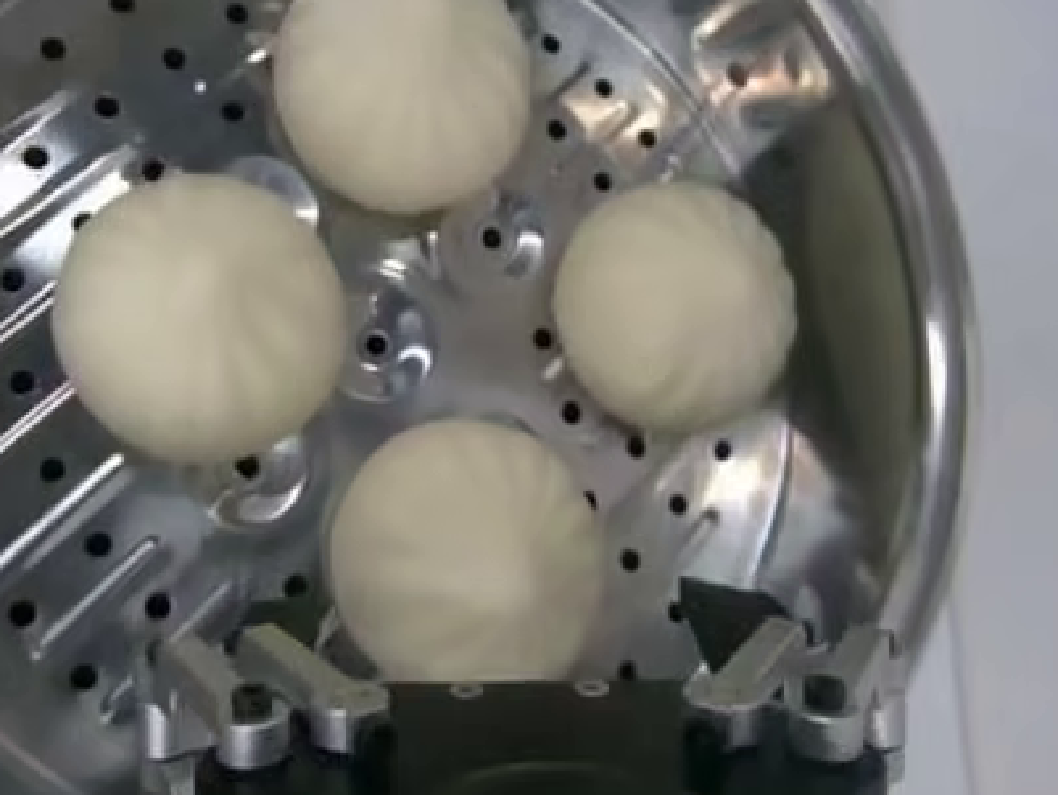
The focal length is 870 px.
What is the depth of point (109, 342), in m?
0.202
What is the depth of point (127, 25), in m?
0.256
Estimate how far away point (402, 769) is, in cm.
14.1
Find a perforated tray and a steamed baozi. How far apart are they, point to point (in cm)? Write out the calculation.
Perforated tray: pixel (14, 561), depth ≈ 22.5 cm
Steamed baozi: pixel (402, 75), depth ≈ 22.7 cm
Gap in the image plane ≈ 16.2 cm
Depth gap = 22.7 − 22.5 = 0.2 cm
Distance = √(gap in the image plane² + depth gap²) = √(16.2² + 0.2²) = 16.2 cm
